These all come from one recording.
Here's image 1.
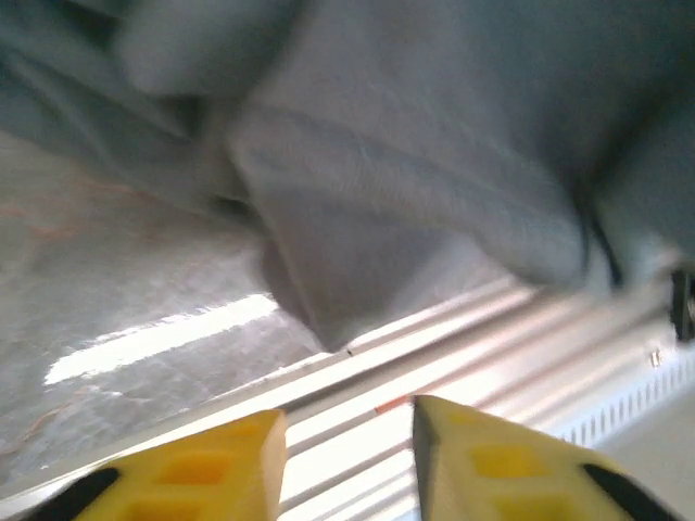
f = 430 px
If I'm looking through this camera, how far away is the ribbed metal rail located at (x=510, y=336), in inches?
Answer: 10.3 inches.
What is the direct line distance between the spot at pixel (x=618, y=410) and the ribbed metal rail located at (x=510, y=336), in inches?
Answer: 6.0 inches.
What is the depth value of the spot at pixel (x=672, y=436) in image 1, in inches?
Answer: 15.1 inches.
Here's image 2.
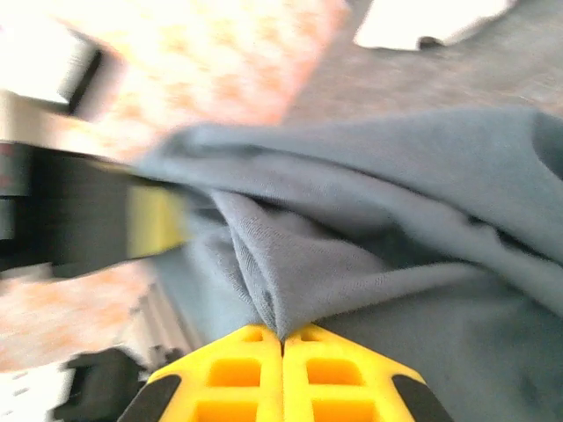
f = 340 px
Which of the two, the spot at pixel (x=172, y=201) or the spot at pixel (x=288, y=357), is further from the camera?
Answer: The spot at pixel (x=172, y=201).
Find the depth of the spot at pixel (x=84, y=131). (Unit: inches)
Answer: 22.2 inches.
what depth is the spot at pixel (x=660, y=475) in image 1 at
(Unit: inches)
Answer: 15.3 inches.
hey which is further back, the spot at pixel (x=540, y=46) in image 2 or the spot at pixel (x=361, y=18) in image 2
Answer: The spot at pixel (x=361, y=18) in image 2.
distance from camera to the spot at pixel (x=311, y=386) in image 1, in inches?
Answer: 8.1 inches.
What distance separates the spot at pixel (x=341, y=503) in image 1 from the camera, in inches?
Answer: 9.1 inches.
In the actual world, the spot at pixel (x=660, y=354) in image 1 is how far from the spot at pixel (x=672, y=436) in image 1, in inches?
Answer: 4.0 inches.
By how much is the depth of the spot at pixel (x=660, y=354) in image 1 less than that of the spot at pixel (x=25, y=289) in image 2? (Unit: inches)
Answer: 9.4 inches.
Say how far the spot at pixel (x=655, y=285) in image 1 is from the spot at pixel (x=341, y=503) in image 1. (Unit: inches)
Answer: 10.9 inches.
